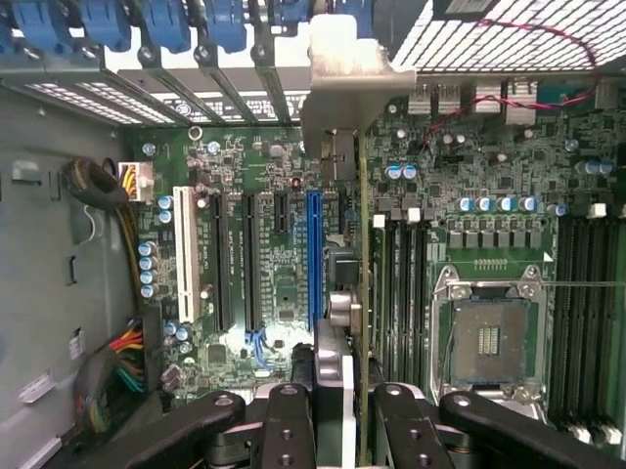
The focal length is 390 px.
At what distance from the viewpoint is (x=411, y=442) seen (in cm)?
7.9

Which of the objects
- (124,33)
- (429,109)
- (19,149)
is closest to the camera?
(124,33)

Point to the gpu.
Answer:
(344, 294)

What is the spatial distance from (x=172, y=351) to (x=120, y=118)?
0.15 m

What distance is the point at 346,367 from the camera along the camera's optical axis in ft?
0.38

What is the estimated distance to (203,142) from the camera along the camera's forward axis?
0.24 metres

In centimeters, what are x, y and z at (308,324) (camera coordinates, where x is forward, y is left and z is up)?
(25.5, 0.2, -5.7)

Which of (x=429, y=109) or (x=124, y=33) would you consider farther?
(x=429, y=109)

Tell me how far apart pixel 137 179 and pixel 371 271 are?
0.15 meters

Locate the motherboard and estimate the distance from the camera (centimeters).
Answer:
[285,283], 25.3 centimeters

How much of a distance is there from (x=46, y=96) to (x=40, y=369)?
12.1cm

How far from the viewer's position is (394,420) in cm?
8.9

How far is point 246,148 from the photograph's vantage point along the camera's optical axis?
0.25 metres

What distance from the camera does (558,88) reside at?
0.754 ft

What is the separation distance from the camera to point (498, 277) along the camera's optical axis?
25.3 cm

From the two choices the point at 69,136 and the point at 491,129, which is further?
the point at 491,129

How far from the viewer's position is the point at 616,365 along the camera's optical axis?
0.840 feet

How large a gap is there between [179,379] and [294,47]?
222mm

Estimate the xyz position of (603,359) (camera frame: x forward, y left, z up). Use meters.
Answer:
(0.255, -0.196, -0.081)
